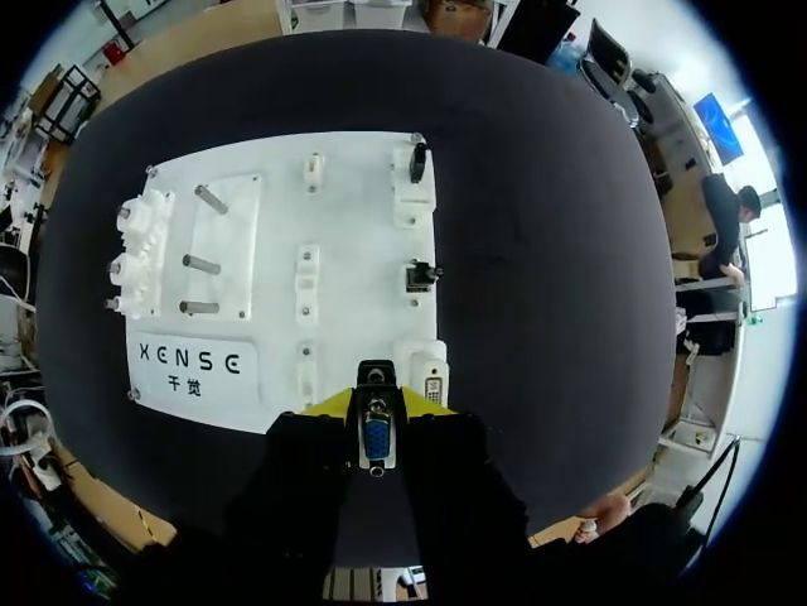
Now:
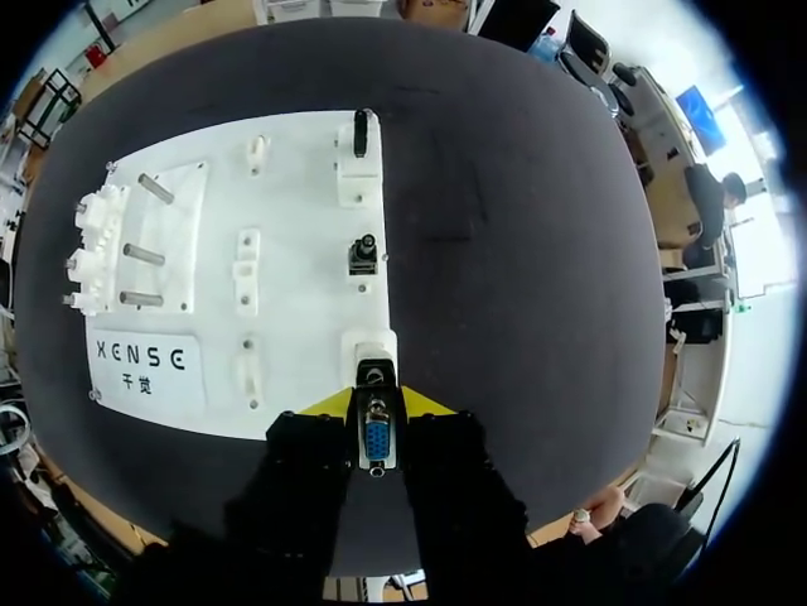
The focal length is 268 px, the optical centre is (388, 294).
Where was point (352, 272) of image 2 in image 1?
[409, 289]
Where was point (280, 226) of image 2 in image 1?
[339, 243]
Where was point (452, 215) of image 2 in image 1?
[493, 237]
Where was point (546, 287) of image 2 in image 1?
[573, 303]
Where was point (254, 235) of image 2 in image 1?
[314, 250]
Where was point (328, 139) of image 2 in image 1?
[383, 161]
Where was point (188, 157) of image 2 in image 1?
[239, 168]
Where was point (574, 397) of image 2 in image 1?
[593, 405]
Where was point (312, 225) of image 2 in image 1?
[369, 243]
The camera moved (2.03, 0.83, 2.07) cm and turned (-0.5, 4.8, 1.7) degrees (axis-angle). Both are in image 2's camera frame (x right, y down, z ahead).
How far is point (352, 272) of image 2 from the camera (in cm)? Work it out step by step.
Same point in image 1: (409, 289)
Lens distortion: small
With the camera's turn undone = (409, 289) rotated by (0.5, -4.8, -1.7) degrees = (386, 286)
Shift in x = 386 - 352 = 34 px
Pixels from centre = 386 - 388 = -2 px
Depth = (focal length · move right - pixels from centre · move ahead) / shift = (268 · 2.03 - (-2) · 2.07) / 34 = (544.04 - (-4.14)) / 34 = 548.18 / 34 = 16.1 cm
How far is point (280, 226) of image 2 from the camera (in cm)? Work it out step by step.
Same point in image 1: (339, 243)
Lens distortion: too large to triangulate
Depth ≈ 16.8 cm
